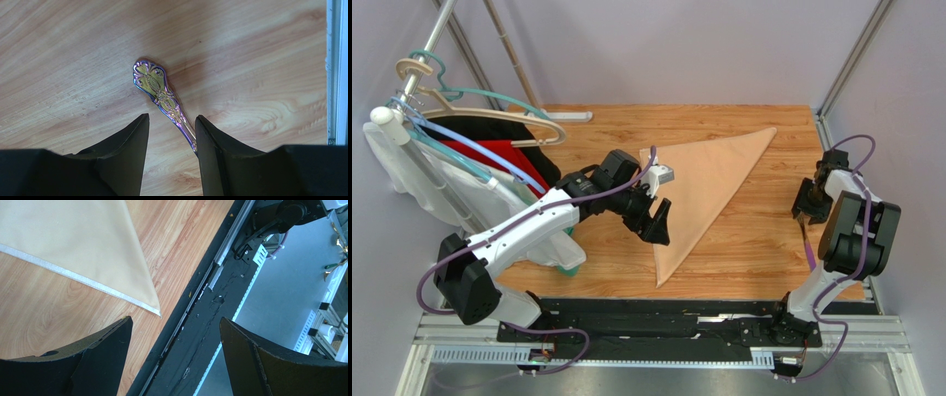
The metal frame rail @ (335, 69), left of the hand or right of it?
right
